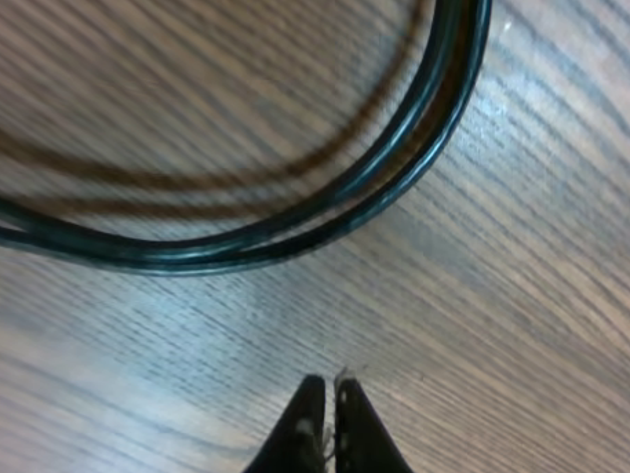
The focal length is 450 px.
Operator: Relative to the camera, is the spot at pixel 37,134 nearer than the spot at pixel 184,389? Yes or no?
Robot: yes
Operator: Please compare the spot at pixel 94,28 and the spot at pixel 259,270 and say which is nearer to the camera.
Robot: the spot at pixel 94,28
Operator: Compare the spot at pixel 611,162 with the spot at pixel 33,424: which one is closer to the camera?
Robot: the spot at pixel 611,162
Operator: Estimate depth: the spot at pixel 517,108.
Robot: 106 mm
